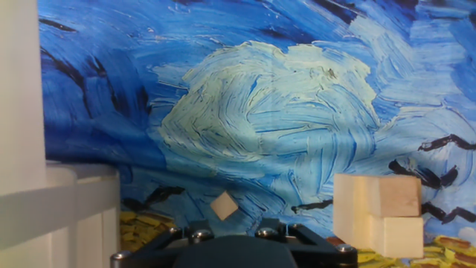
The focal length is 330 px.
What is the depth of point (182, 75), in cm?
34.9
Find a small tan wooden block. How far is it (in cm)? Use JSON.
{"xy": [224, 205], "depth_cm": 33.6}
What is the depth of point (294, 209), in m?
0.338
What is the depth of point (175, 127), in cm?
34.4
